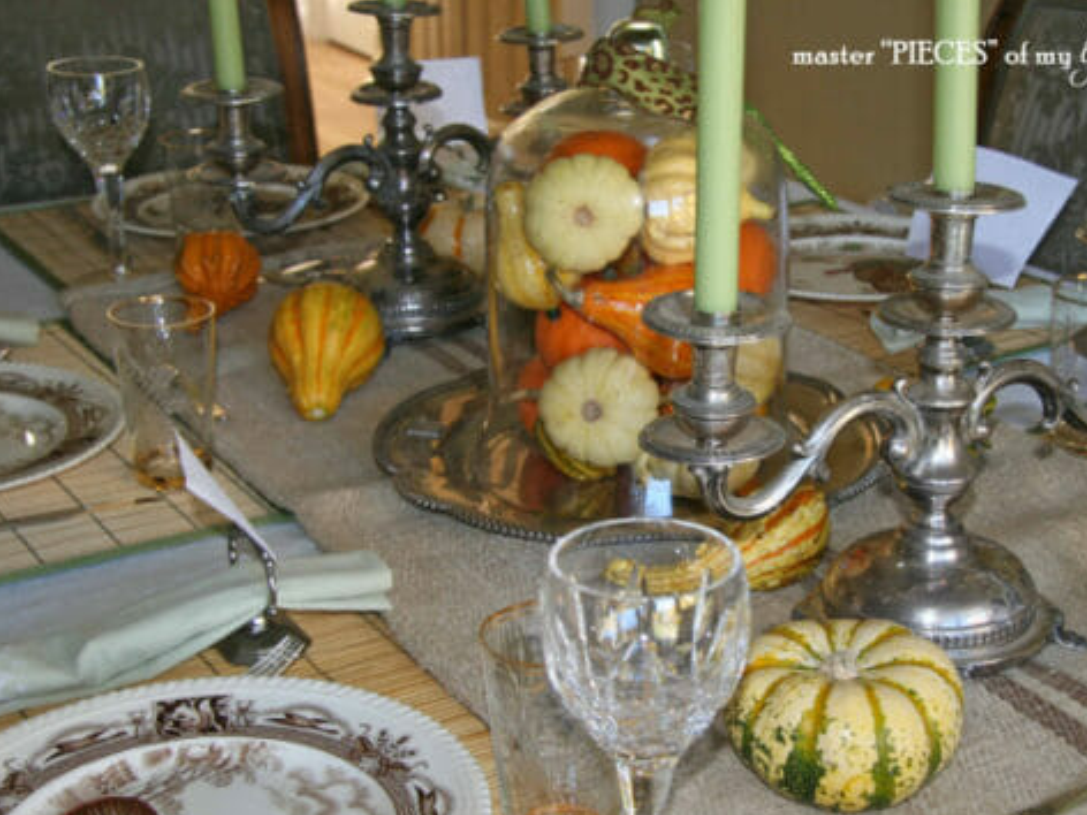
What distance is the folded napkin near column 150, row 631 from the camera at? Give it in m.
1.6
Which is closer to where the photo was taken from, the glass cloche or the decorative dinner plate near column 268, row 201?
glass cloche
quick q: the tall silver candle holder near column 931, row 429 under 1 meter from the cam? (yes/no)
No.
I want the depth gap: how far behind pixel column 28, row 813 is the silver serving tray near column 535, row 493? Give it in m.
0.4
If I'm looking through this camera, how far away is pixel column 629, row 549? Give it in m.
1.4
